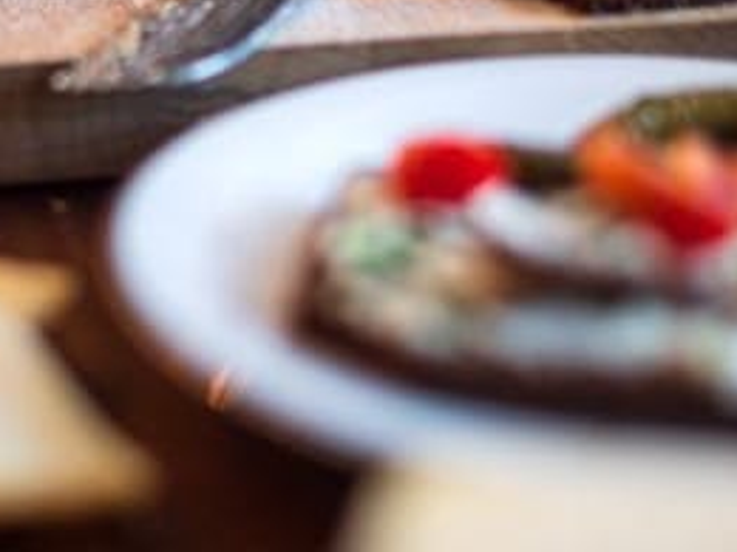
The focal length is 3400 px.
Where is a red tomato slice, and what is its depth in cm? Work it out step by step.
Location: (653, 188)
Edges: (579, 145), (729, 230)
Span in the image = sqrt((729 - 579)**2 + (230 - 145)**2) = 172 px
Actual span ~ 3.0 cm
Depth = focal length * actual span / span in the image = 3400 * 3.0 / 172 = 59.3 cm
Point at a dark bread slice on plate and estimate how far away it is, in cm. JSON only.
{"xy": [551, 377], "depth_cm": 57.7}
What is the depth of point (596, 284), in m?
0.579
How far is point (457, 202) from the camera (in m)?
0.617
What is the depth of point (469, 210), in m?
0.612
